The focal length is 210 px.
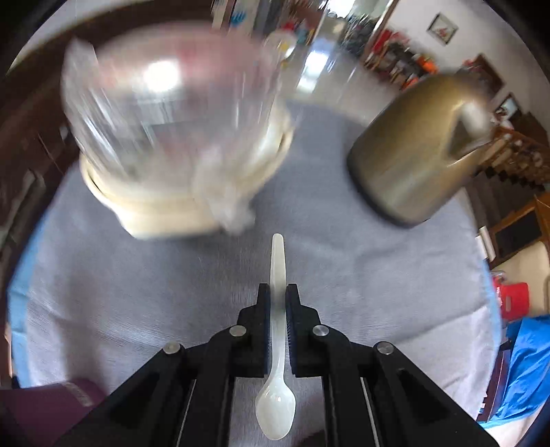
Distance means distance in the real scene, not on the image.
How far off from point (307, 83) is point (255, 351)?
7.330 feet

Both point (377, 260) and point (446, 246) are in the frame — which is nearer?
point (377, 260)

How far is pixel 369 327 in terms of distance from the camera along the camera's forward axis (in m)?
0.200

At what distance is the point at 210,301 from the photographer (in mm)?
178

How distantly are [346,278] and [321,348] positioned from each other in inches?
6.28

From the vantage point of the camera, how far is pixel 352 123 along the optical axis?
35.7cm

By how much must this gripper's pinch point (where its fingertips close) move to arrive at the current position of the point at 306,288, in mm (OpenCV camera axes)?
(32, 18, 73)

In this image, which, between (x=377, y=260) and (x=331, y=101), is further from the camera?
(x=331, y=101)

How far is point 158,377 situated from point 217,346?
0.086 feet

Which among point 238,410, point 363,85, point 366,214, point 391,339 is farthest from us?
point 363,85

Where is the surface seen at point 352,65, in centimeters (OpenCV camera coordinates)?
(132.2, -285.7, 249.2)

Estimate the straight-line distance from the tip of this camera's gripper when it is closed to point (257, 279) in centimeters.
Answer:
6.8

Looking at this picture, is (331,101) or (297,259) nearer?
(297,259)

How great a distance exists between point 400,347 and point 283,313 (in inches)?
7.42

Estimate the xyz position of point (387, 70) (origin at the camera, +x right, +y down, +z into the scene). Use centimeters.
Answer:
(201.5, -292.7, 246.7)

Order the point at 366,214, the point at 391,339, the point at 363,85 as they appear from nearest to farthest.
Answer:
the point at 391,339
the point at 366,214
the point at 363,85

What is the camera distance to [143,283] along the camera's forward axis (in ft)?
0.550

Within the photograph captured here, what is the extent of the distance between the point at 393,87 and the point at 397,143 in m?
3.912

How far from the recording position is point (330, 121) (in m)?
0.337

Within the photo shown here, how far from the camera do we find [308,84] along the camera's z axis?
1.652 meters

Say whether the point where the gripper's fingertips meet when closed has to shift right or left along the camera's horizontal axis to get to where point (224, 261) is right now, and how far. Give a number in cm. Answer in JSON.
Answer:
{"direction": "left", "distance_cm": 4.6}

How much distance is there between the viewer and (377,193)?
252mm

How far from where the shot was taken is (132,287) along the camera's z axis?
0.163 metres

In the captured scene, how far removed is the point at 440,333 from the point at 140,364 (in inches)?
14.94

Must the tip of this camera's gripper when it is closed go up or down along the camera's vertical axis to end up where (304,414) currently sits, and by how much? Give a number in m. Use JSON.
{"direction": "down", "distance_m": 0.138}

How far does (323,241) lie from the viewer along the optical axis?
0.754ft

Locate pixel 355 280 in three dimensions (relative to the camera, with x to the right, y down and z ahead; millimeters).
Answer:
(91, 50, 220)
